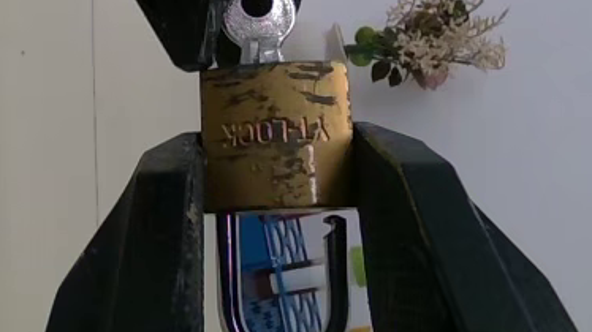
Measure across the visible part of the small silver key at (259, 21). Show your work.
Real span ≈ 1.2 cm
Opposite edges: (223, 21), (295, 21)
Span in pixels = 295 - 223 = 72 px
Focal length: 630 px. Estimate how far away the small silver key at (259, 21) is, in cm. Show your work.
Depth = focal length * real span / span in pixels = 630 * 1.2 / 72 = 10.5 cm
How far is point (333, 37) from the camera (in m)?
0.752
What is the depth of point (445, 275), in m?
0.064
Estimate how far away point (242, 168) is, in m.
0.098
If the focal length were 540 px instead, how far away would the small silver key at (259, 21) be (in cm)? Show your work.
Depth = focal length * real span / span in pixels = 540 * 1.2 / 72 = 9.0 cm
